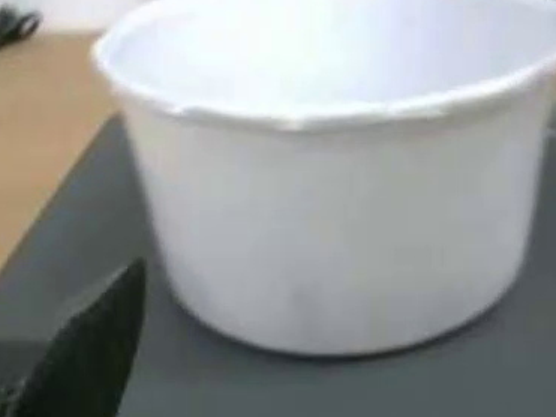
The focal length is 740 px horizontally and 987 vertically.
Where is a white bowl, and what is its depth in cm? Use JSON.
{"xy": [339, 126], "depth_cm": 26.9}
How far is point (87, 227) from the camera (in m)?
0.43
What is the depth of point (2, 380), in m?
0.09
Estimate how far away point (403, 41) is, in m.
0.45
